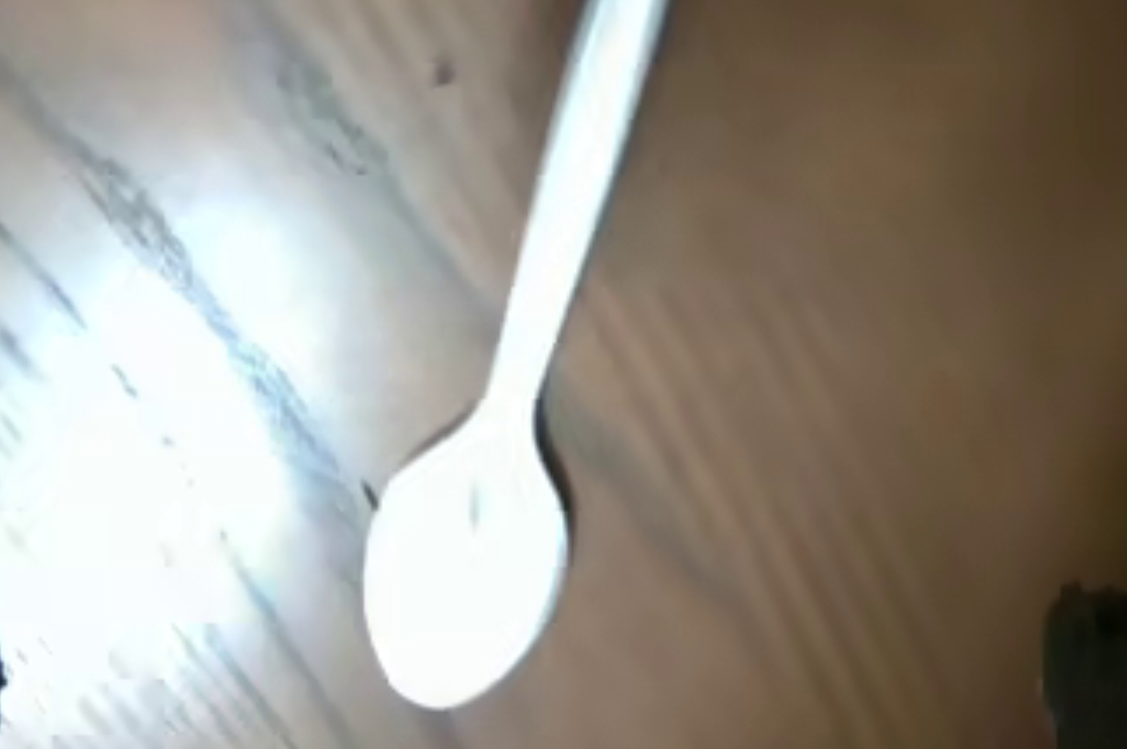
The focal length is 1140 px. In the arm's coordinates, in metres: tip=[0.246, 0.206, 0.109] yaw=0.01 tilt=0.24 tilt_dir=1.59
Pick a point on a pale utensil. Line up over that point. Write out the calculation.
Pale utensil: pixel (467, 530)
Spot straight below the gripper: (507, 294)
Error right in the image ≈ -0.007 m
Error up in the image ≈ -0.048 m
Image right, in the arm's axes = (cos(yaw), sin(yaw)) = (cos(0.01), sin(0.01)) = (1.000, 0.010)
Image up, in the arm's axes = (-sin(yaw), cos(yaw)) = (-0.010, 1.000)
Move = error right × image right + error up × image up = -0.007 × (1.000, 0.010) + (-0.048) × (-0.010, 1.000) = (-0.007, -0.048) m
Goal = tip + move = (0.246, 0.206) + (-0.007, -0.048) = (0.239, 0.158) m
Length of the move = √((-0.007)² + (-0.048)²) = 0.049 m
Lined up before the move (within 0.02 m)? 0.049 ≥ 0.02, so no
